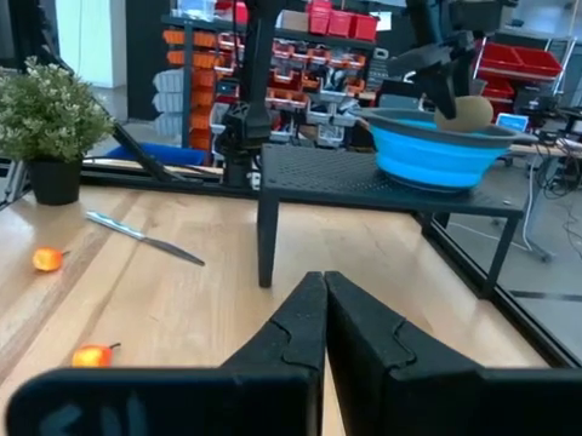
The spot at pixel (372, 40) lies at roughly 86 inches from the camera.
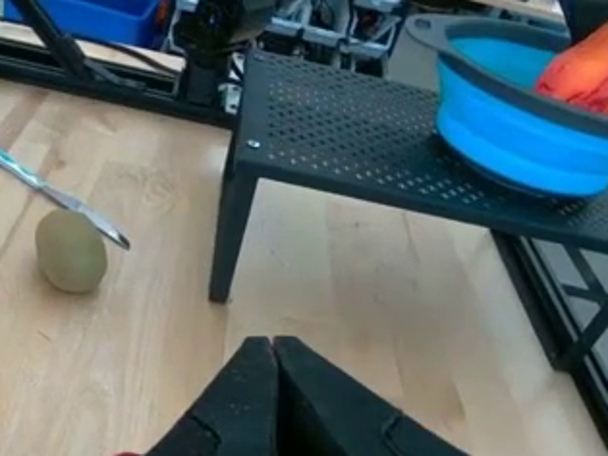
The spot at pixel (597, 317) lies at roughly 21 inches from the camera.
